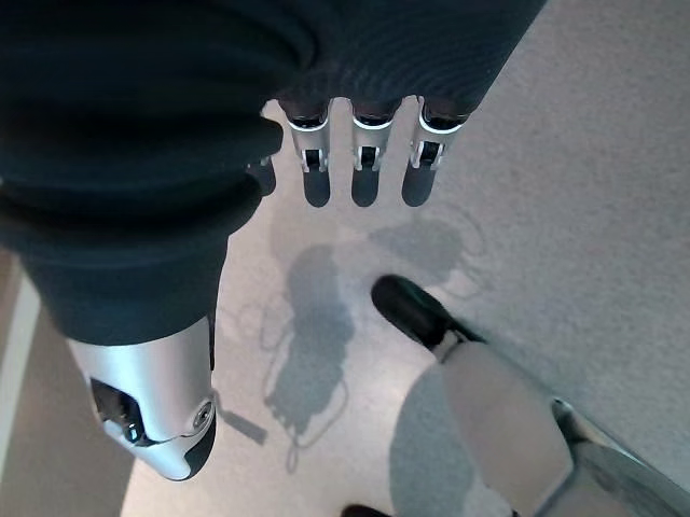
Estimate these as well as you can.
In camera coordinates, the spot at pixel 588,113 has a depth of 510 mm.
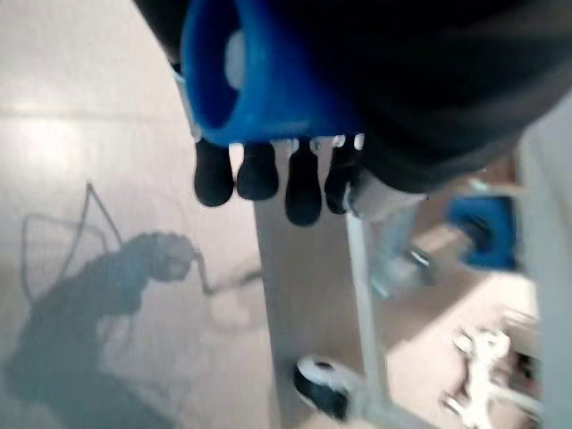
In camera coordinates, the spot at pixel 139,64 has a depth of 465 mm.
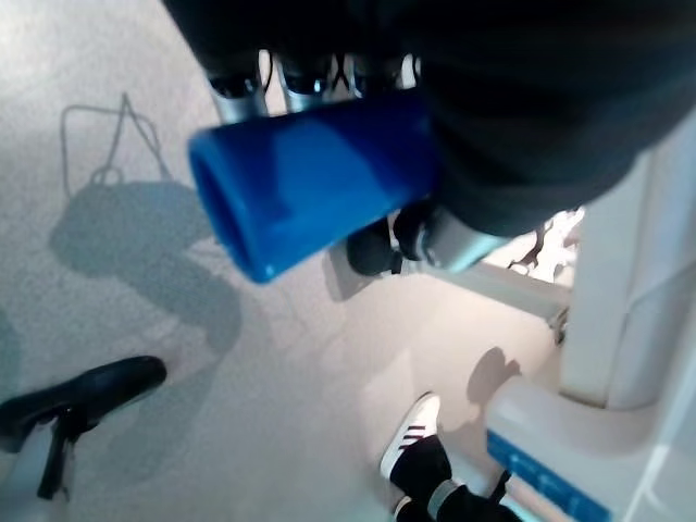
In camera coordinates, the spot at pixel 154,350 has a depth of 546 mm.
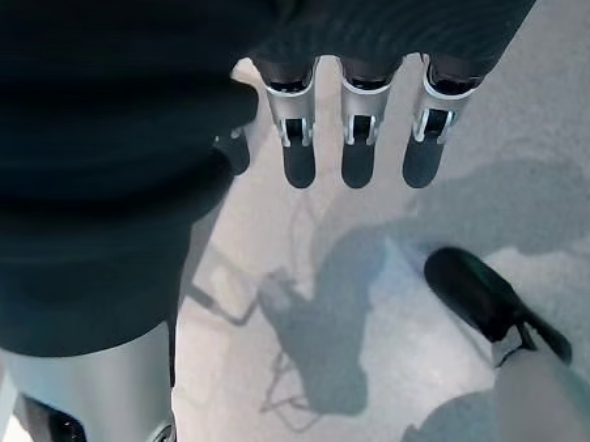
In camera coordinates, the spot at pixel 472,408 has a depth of 527 mm.
